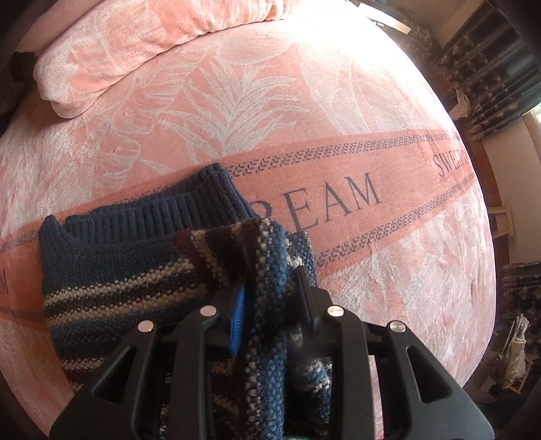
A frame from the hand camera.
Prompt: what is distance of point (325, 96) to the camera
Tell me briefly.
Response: The camera depth at point (325, 96) is 25.4cm.

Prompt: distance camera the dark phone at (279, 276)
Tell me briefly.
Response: There isn't a dark phone in this view.

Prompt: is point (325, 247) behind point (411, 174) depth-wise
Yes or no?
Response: No

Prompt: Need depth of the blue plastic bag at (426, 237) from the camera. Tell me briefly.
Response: This photo doesn't show any blue plastic bag.

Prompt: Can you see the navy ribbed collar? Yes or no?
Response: Yes

